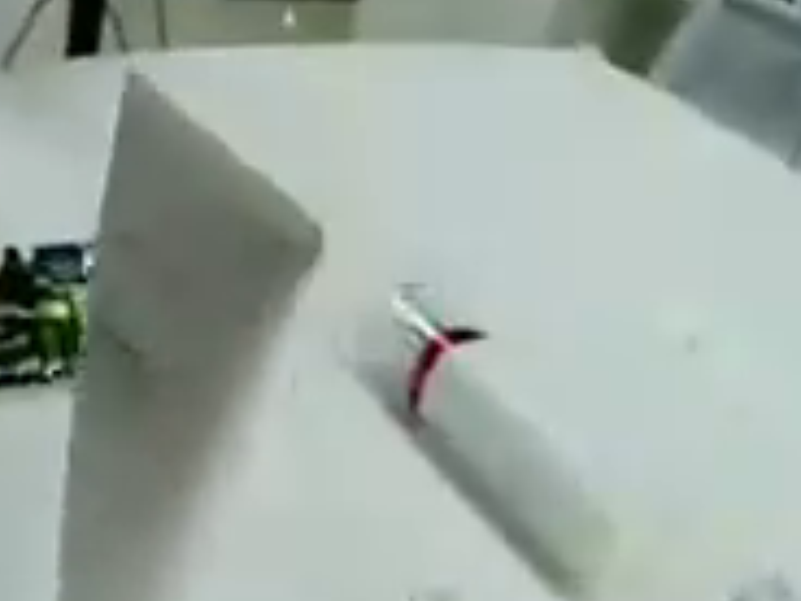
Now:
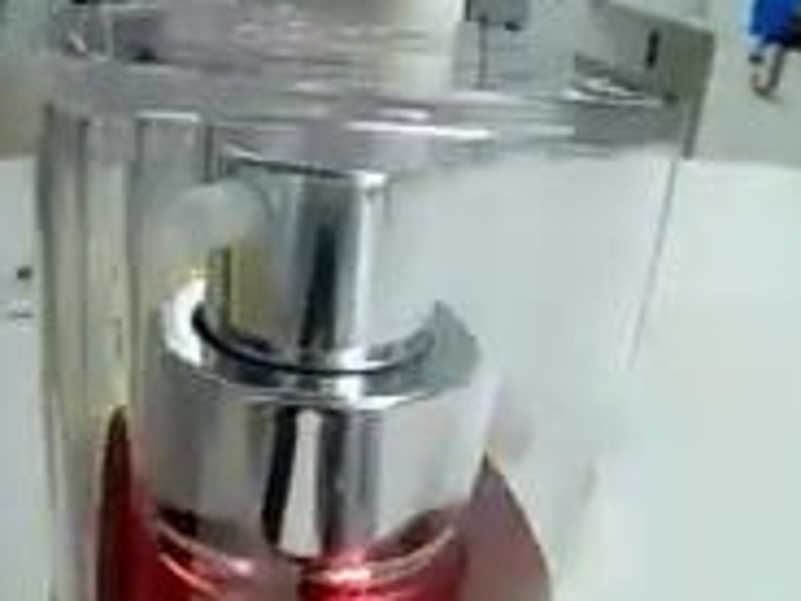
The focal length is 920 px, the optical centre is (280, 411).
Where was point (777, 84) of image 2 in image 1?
out of view
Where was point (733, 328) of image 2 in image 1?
[419, 238]
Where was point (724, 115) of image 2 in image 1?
out of view
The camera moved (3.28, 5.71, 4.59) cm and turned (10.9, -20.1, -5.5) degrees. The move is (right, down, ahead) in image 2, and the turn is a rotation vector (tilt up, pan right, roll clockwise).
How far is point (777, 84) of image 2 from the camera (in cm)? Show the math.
Same point in image 1: out of view, so can't triangulate
Estimated depth ≈ 246.9 cm
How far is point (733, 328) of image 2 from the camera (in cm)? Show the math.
Same point in image 1: (419, 238)
Lens distortion: too large to triangulate
Estimated depth ≈ 45.2 cm
